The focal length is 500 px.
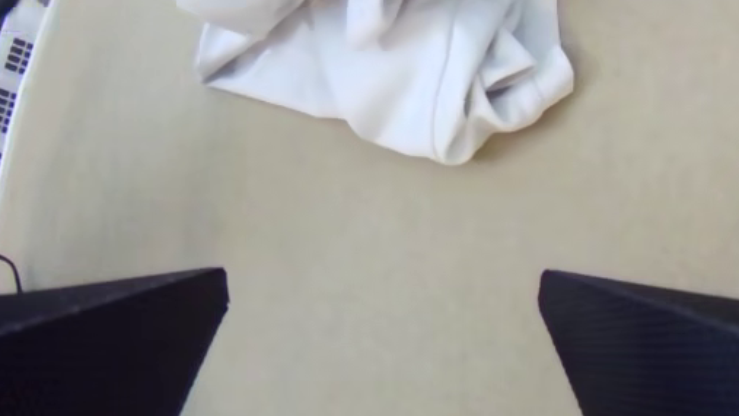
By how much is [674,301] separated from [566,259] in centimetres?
17.8

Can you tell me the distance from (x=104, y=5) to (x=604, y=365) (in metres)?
0.69

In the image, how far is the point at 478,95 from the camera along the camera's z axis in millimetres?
228

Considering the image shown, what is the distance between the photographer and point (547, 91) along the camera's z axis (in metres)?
0.23

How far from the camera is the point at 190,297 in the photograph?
0.294ft

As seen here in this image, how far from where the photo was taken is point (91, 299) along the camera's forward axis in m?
0.07

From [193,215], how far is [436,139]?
224mm

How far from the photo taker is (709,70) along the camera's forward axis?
20.2 centimetres

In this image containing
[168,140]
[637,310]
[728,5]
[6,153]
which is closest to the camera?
[637,310]

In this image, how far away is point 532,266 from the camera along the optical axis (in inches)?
9.45

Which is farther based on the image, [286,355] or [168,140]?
[168,140]

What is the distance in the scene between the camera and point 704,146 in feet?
0.66

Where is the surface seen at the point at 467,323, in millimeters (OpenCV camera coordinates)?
(50, 61, 254)

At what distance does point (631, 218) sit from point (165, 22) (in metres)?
0.46

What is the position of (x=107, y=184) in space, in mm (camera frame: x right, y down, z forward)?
(-270, -18, 466)

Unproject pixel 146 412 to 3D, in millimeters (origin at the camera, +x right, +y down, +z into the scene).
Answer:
(-38, 36, 74)

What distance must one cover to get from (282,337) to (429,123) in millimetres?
169

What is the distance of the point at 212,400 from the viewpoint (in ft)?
1.12

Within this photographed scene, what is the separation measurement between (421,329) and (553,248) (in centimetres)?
8.3

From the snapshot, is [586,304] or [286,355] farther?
[286,355]

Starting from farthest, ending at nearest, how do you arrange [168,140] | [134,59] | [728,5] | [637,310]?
1. [134,59]
2. [168,140]
3. [728,5]
4. [637,310]

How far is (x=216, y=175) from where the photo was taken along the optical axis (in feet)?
1.22
